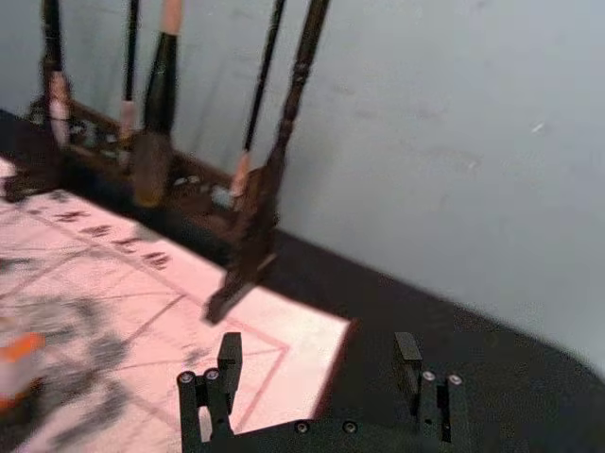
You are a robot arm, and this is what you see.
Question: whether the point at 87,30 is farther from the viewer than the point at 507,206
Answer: yes

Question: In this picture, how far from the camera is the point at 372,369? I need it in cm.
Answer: ~30.7 centimeters

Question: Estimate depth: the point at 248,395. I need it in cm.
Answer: ~25.7 centimeters

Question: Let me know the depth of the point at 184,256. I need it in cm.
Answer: ~36.4 centimeters

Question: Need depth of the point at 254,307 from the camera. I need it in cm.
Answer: ~33.2 centimeters

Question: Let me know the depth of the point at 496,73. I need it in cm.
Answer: ~33.0 centimeters

